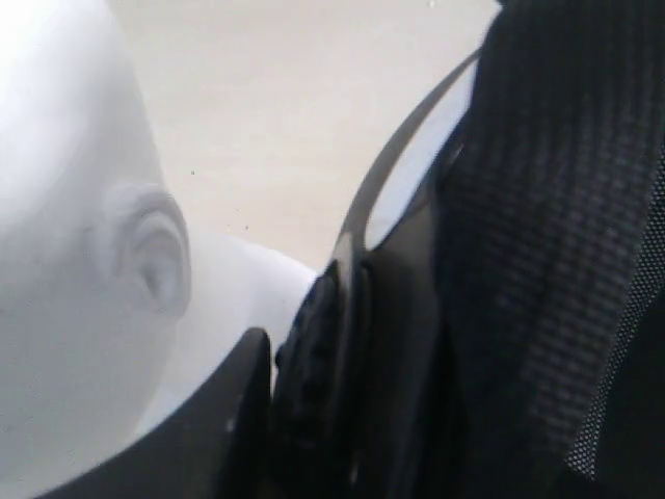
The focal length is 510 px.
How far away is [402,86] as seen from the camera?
1.555ft

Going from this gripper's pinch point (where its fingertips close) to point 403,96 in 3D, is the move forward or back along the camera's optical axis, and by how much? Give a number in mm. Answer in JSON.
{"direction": "forward", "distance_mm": 349}

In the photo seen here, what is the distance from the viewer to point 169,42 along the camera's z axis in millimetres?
592

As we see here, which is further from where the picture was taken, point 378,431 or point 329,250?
point 329,250

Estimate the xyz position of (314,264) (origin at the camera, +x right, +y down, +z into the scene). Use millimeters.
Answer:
(-14, 29, 422)

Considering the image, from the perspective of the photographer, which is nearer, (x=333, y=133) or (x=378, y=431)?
(x=378, y=431)

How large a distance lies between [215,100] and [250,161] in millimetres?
95

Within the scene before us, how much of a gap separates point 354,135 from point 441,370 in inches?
16.42

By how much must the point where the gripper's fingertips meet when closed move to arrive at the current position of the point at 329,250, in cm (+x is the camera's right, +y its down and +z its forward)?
(0.0, -1.5, 30.4)

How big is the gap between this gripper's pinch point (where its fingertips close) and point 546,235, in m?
0.075

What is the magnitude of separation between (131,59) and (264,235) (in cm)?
28.2

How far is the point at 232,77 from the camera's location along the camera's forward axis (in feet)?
1.775

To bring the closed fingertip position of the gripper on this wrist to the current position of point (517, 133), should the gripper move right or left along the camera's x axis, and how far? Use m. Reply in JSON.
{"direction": "right", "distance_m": 0.021}

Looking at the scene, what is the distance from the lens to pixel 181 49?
0.581 metres

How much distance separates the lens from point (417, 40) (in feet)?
1.615

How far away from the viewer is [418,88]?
0.468 metres

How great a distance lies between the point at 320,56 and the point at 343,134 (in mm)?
102

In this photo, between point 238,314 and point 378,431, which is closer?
point 378,431

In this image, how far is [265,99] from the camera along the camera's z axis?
516 millimetres

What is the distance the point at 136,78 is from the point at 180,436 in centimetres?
56.0

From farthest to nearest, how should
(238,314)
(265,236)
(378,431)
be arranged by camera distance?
(265,236), (238,314), (378,431)

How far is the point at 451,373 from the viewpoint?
6.1 cm

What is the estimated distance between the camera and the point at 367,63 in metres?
0.497

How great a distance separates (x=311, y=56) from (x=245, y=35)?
0.296 feet

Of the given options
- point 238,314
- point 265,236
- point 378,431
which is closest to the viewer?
point 378,431

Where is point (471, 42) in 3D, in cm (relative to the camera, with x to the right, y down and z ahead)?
(12.9, -17.2, 47.3)

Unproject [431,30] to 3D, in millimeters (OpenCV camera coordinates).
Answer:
(96, -190, 492)
